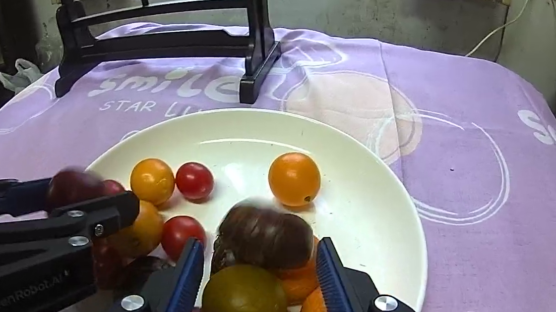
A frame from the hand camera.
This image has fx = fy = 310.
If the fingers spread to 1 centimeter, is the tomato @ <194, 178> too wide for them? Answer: Yep.
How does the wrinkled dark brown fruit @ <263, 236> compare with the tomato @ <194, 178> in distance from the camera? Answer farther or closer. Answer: Closer.
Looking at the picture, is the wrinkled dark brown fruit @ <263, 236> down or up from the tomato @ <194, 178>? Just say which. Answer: Down.
